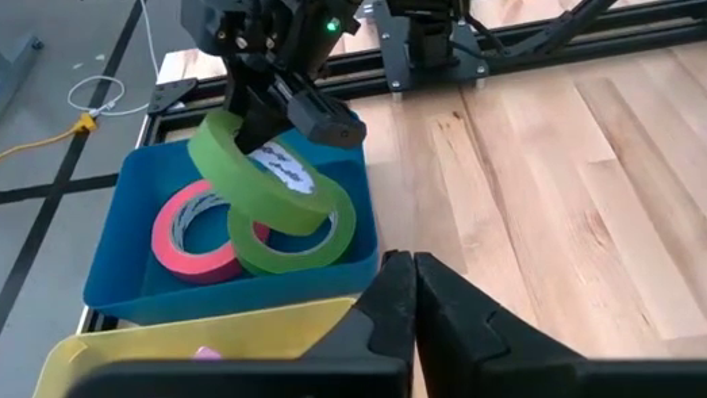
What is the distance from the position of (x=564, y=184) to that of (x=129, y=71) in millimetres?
2344

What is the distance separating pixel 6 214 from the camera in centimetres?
178.3

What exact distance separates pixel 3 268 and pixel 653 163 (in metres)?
1.985

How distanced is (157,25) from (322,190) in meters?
2.484

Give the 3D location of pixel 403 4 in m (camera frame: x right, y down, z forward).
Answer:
(0.055, -0.211, 0.473)

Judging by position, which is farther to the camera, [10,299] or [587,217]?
[10,299]

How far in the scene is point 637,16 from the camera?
55.3 cm

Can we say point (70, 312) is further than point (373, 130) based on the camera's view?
Yes

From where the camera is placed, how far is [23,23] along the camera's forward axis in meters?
2.709

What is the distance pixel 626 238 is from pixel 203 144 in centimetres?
37.6

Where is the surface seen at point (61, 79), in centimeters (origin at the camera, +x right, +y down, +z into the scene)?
(-149.3, -61.3, 229.9)

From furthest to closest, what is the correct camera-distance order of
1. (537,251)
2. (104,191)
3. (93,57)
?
(93,57) > (104,191) > (537,251)

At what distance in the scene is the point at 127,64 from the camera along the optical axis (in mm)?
2286

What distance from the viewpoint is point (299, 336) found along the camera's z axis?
36.7 centimetres

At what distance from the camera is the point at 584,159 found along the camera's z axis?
0.452m

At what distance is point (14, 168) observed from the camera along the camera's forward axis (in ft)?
6.359

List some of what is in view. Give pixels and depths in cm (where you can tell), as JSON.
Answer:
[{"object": "green tape ring", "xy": [264, 182]}, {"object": "blue bin", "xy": [143, 276], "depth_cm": 44.2}]

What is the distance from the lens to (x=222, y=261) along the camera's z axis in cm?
41.6
